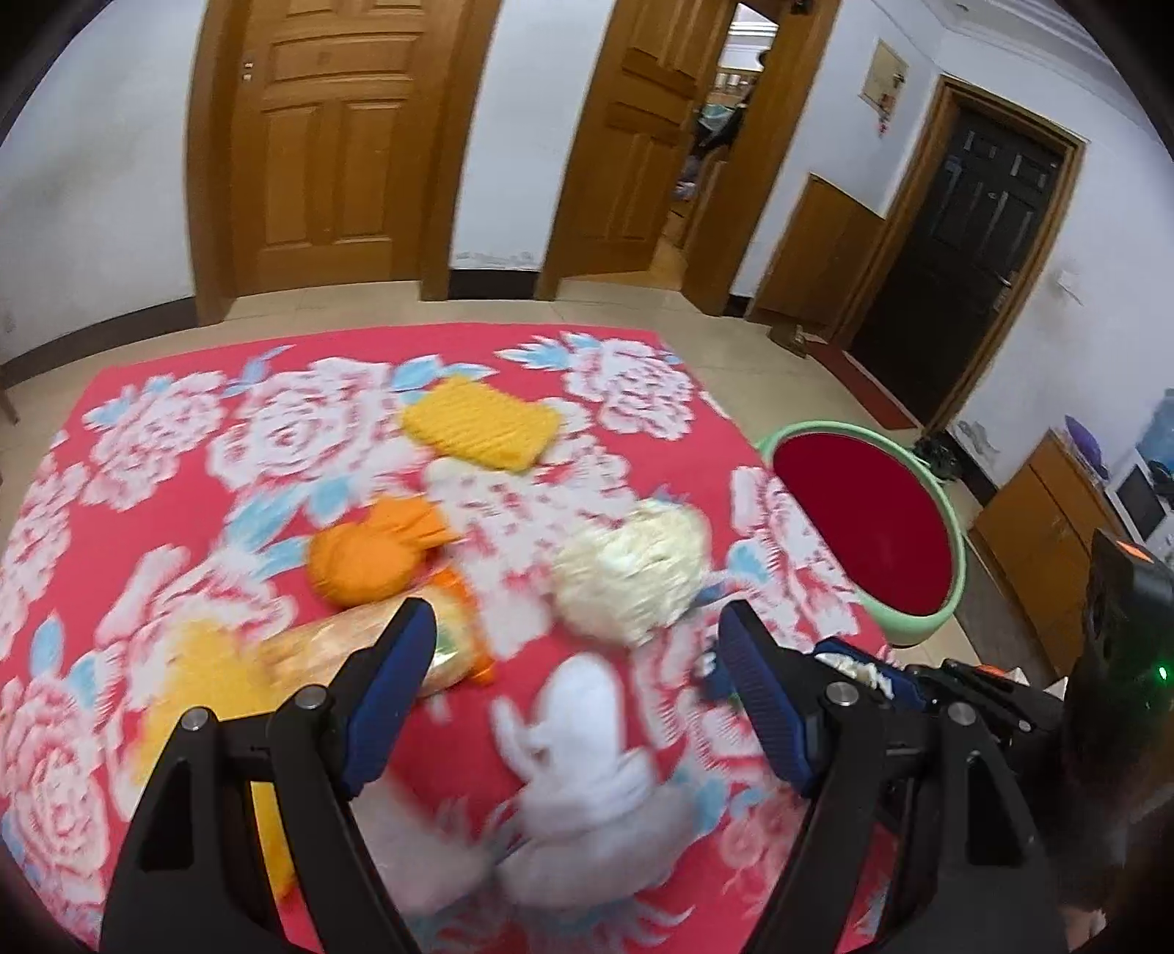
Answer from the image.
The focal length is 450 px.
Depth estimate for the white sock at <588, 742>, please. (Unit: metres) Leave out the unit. 0.119
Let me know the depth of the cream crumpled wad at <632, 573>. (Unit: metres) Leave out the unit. 0.158
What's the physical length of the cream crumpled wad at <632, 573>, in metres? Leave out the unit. 0.069
